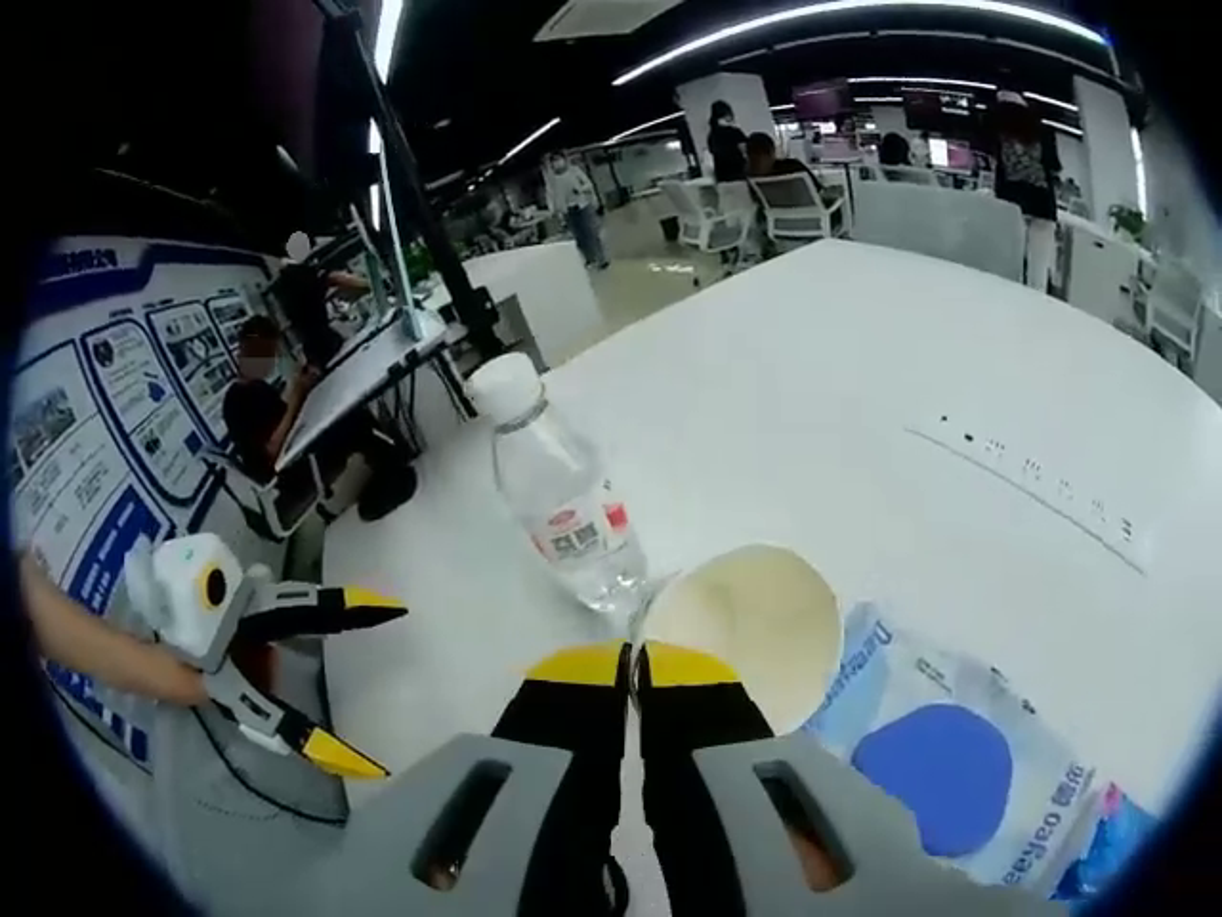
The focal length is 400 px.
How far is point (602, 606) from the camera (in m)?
0.260
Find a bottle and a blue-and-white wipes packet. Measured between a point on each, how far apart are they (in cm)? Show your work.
Bottle: at (554, 486), depth ≈ 18.6 cm
Blue-and-white wipes packet: at (892, 677), depth ≈ 16.0 cm
Gap across the image ≈ 20.5 cm
Depth gap = 18.6 - 16.0 = 2.6 cm
Total distance = √(gap across the image² + depth gap²) = √(20.5² + 2.6²) = 20.7 cm
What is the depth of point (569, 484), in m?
0.188
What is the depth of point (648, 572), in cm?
27.4
